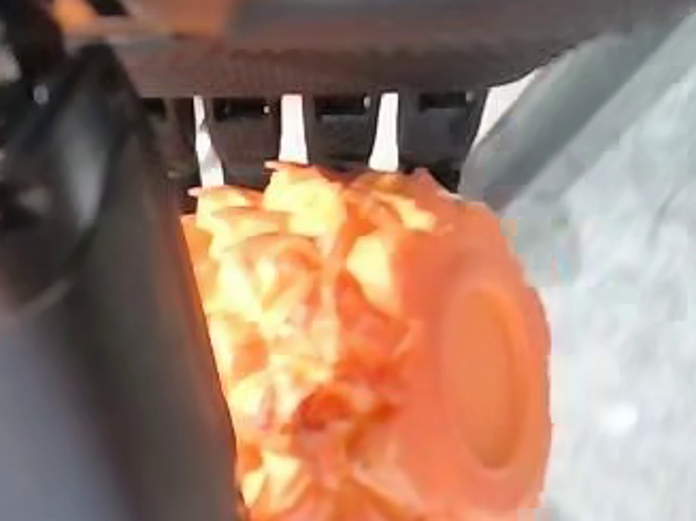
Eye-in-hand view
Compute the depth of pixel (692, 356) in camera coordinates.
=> 26.1 centimeters
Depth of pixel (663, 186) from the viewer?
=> 25.4 centimeters
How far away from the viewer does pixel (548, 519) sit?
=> 32.3 centimeters
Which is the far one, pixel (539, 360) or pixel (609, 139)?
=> pixel (609, 139)
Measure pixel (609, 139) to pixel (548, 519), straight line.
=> 18.4 centimeters
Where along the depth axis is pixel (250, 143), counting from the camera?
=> 12.9 centimeters
